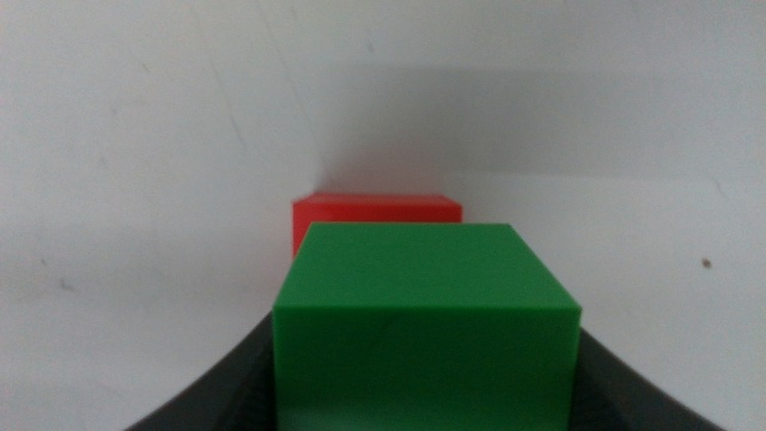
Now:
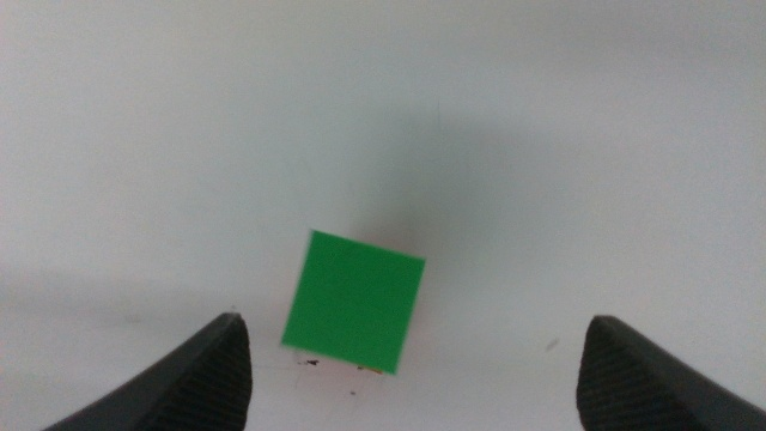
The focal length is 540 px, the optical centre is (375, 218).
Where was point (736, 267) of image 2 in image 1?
out of view
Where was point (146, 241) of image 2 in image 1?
[72, 152]
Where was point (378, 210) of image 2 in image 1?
[429, 77]
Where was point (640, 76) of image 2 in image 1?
out of view
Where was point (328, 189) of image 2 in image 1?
[346, 49]
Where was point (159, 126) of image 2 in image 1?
out of view
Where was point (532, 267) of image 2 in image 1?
[672, 153]
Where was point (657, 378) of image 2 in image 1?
on the gripper
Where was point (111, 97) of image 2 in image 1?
out of view
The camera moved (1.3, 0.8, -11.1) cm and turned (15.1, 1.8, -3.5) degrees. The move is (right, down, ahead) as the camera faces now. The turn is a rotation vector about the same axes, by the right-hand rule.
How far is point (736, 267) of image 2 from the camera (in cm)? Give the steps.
In image 1: out of view, so can't triangulate
Estimated depth: about 32.8 cm
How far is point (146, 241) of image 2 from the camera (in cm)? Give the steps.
In image 1: (72, 152)
Lens distortion: small
Without the rotation = (72, 152) rotated by (-15.1, -1.8, 3.5) degrees = (50, 276)
Parallax in x = 50 - 146 = -96 px
Pixels from centre = 50 - 375 = -325 px
Depth = (focal length * move right - pixels from centre * move ahead) / parallax = (540 * 1.3 - (-325) * (-11.1)) / (-96) = (702 - 3607.5) / (-96) = -2905.5 / (-96) = 30.3 cm
